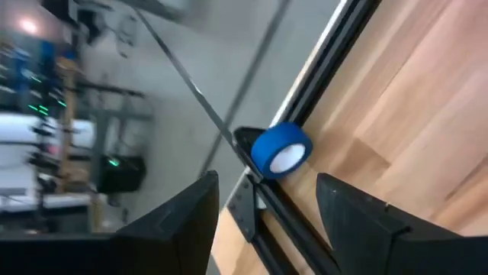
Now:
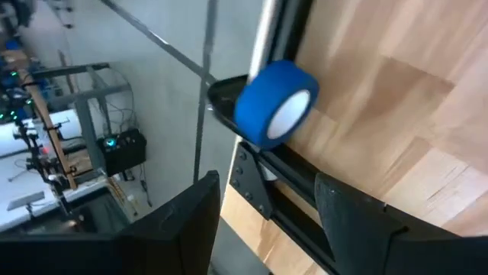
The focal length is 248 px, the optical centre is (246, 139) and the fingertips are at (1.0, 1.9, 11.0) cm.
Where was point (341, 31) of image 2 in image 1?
[334, 115]
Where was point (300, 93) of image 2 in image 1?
[298, 145]
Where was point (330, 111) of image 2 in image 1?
[316, 166]
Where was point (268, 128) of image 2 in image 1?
[271, 162]
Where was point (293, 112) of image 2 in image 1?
[291, 157]
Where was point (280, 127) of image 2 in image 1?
[280, 165]
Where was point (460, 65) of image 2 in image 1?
[394, 153]
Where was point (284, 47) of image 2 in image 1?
[296, 115]
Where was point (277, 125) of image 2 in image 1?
[279, 162]
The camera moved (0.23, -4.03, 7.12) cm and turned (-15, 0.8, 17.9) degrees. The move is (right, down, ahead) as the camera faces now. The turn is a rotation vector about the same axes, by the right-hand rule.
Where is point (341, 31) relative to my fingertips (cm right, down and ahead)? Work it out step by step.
Match in image 1: (334, 115)
Lens distortion: small
Without the rotation = (334, 115) rotated by (15, -0.8, -17.9) degrees = (314, 19)
Parallax in x = 314 - 341 = -27 px
Pixels from centre = 314 - 246 = 68 px
Depth = (focal length · move right - pixels from centre · move ahead) / parallax = (248 · 0.23 - 68 · 7.12) / (-27) = (57.04 - 484.16) / (-27) = -427.12 / (-27) = 15.8 cm
Right of the camera ≈ 6.2 cm
Down from the camera ≈ -7.0 cm
Offset = (right, down, depth) - fingertips = (6.2, -7.0, 15.8) - (1.0, 1.9, 11.0) = (5.2, -8.9, 4.8) cm
Is that point where the fingertips would close? no
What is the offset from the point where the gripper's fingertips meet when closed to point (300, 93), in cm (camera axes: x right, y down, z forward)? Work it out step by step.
Match in image 1: (298, 145)
Lens distortion: small
Without the rotation = (298, 145) rotated by (15, -0.8, -17.9) degrees = (285, 63)
Parallax in y = 63 - 93 = -30 px
Pixels from centre = 63 - 139 = -76 px
Depth = (focal length · move down - pixels from centre · move ahead) / parallax = (248 · (-4.03) - (-76) · 7.12) / (-30) = (-999.44 - (-541.12)) / (-30) = -458.32 / (-30) = 15.3 cm
Right of the camera = (x - centre x) · depth / focal length = (300 - 246) · 15.3 / 248 = 3.3 cm
Down from the camera = (y - centre y) · depth / focal length = (93 - 139) · 15.3 / 248 = -2.8 cm
Offset = (right, down, depth) - fingertips = (3.3, -2.8, 15.3) - (1.0, 1.9, 11.0) = (2.3, -4.7, 4.3) cm
Is that point where the fingertips would close? no
